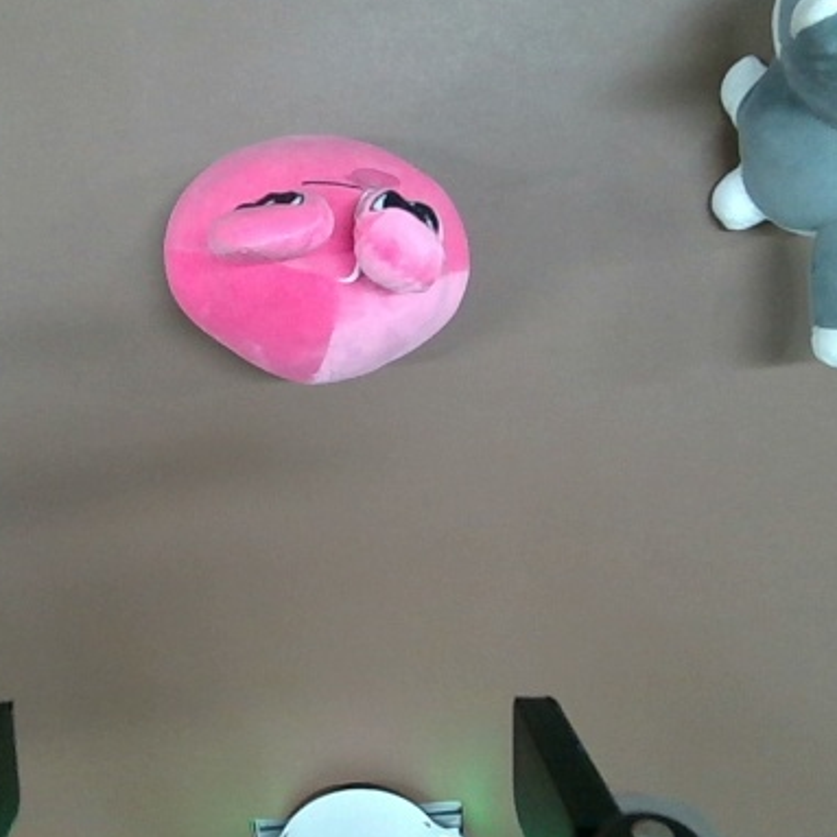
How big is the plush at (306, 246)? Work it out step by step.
Actual size: about 17.5 cm
Opposite edges: (199, 175), (435, 333)
Apparent size = sqrt((435 - 199)^2 + (333 - 175)^2) = 284 px
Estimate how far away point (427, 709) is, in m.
0.709
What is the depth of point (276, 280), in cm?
46.0
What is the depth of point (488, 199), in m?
0.592
